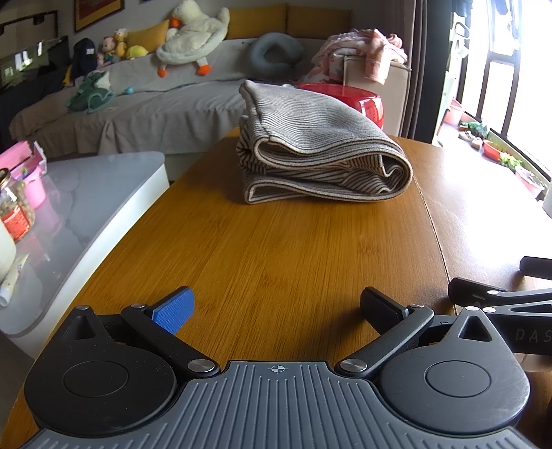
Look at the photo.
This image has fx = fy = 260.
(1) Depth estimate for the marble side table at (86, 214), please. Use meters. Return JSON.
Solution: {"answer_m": 0.424}
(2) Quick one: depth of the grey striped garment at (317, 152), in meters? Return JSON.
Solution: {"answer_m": 0.208}
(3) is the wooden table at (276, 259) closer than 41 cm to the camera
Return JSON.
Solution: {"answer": true}
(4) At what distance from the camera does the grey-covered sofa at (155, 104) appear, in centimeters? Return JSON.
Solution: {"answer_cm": 100.5}
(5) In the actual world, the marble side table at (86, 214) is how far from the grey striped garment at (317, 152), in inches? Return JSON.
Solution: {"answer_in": 18.8}
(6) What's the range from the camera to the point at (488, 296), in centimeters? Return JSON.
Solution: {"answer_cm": 10.2}
